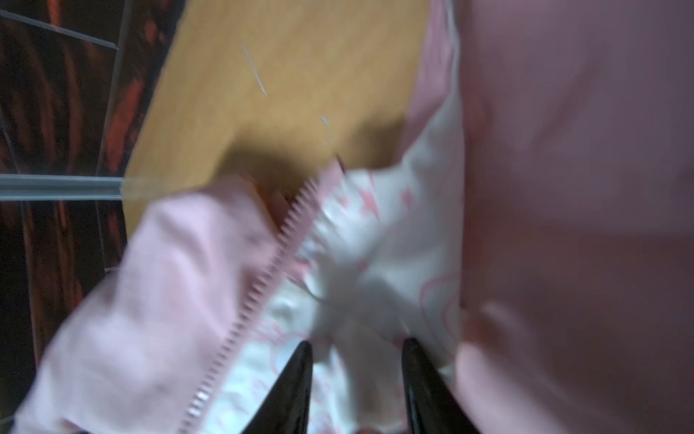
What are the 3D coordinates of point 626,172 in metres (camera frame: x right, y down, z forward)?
(0.082, -0.012, 0.073)

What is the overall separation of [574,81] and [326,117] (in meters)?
0.113

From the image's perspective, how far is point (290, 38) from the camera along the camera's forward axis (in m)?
0.163

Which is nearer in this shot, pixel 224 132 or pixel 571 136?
pixel 571 136

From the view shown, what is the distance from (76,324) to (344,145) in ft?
0.680

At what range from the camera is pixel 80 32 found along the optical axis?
0.967 ft

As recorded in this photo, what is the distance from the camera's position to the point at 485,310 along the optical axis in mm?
97

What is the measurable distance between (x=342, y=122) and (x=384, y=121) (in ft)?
0.094

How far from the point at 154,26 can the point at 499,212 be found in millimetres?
448

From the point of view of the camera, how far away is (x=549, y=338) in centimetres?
8.6

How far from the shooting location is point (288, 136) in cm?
17.2

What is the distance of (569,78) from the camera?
0.079 metres

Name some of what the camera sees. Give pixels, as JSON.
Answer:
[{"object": "zipper", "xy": [262, 286]}]

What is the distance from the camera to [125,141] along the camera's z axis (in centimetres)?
50.4

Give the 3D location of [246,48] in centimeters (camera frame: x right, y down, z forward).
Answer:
(-8.8, -12.8, 19.9)

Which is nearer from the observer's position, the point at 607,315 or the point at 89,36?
the point at 607,315

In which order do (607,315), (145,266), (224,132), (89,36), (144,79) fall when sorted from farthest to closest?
(144,79)
(89,36)
(224,132)
(145,266)
(607,315)

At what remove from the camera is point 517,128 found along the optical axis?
0.089 metres
